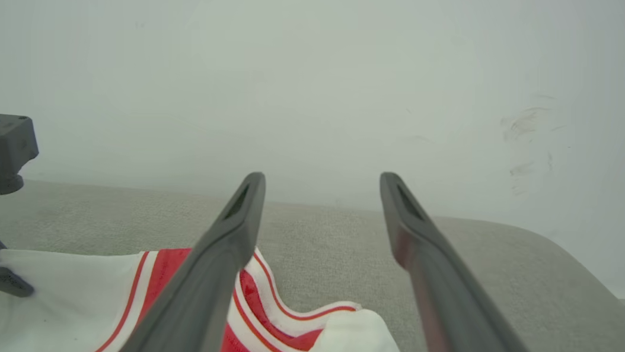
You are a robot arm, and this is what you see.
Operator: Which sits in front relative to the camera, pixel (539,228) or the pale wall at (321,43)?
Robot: The pale wall at (321,43)
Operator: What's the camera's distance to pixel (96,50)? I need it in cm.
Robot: 56.5cm
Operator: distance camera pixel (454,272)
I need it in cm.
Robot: 6.8cm
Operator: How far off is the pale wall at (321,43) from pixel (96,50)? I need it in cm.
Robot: 45.5cm
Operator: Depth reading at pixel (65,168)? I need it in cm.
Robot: 70.2cm
